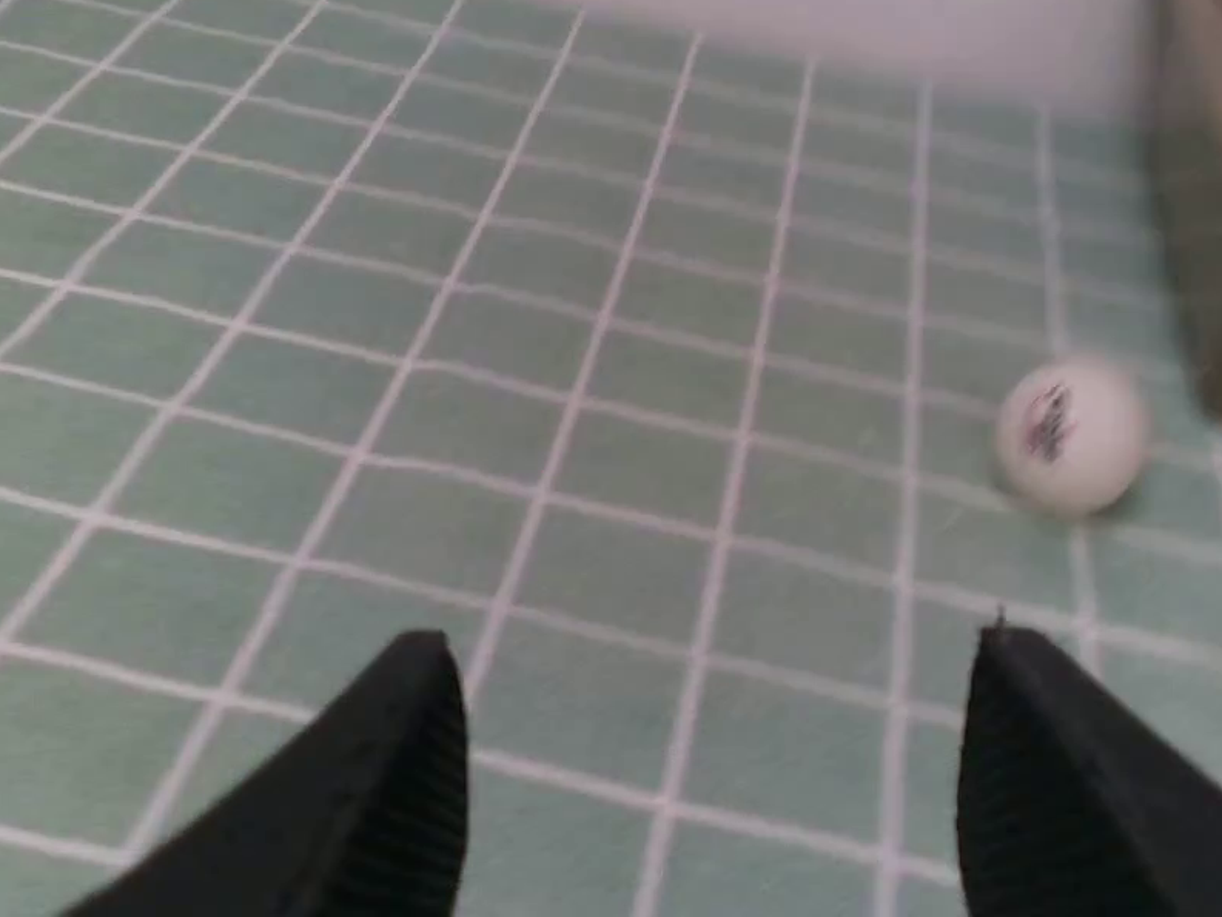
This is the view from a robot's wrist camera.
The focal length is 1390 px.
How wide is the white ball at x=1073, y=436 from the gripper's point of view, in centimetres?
3.9 cm
